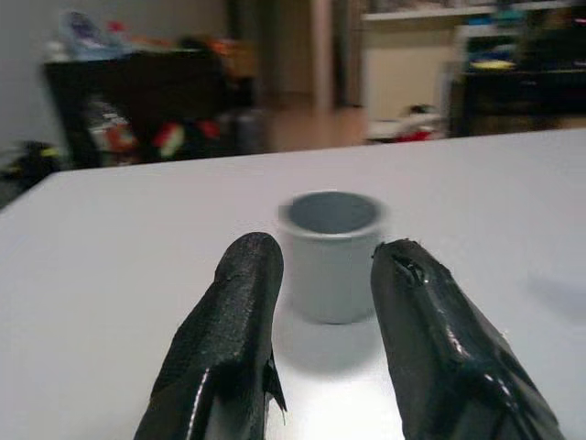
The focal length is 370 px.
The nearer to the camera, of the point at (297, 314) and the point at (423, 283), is the point at (423, 283).
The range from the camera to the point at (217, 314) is 0.066 meters.
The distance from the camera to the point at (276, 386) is 0.080 meters.
